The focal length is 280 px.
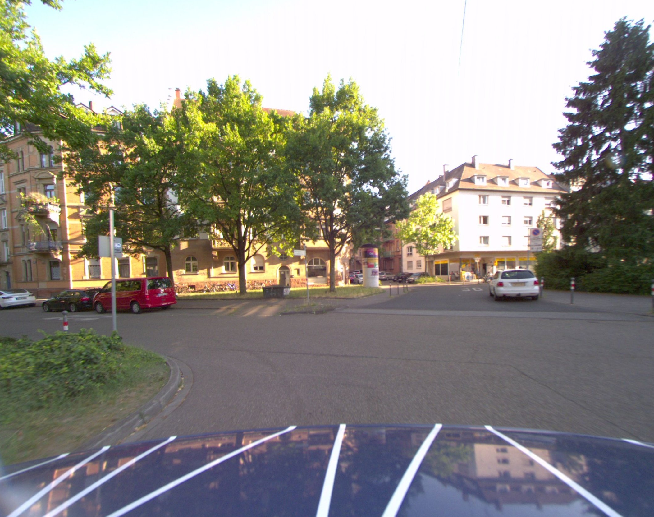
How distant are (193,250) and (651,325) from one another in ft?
109

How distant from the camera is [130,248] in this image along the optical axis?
26.4 meters

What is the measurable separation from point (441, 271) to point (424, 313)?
33500 mm

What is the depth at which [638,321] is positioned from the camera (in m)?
7.42

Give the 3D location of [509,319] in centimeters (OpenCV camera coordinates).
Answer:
(589, 197, 868)

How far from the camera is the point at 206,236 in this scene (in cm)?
3134

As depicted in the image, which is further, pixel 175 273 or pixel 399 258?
pixel 399 258

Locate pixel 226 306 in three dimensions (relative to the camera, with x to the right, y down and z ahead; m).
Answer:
(-5.98, 2.89, 17.09)

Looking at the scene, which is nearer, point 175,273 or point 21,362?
point 21,362

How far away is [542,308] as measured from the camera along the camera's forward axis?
990 cm

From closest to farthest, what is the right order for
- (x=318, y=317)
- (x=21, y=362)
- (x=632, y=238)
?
(x=21, y=362) < (x=318, y=317) < (x=632, y=238)

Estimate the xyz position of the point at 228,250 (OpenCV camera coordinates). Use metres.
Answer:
(-10.59, -0.71, 31.51)

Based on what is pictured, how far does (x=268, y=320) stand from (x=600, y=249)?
19361mm

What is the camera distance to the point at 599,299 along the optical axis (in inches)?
446

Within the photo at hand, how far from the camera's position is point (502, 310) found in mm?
9989

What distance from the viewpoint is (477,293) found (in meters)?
16.5

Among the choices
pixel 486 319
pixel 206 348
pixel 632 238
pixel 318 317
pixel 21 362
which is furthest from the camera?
pixel 632 238

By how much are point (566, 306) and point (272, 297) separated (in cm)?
1519

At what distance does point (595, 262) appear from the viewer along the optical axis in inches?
550

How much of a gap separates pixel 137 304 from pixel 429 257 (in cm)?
3955

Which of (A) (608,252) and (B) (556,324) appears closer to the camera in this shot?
(B) (556,324)

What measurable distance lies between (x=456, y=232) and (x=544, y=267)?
20.8 metres

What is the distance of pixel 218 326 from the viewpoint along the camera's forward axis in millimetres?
10451
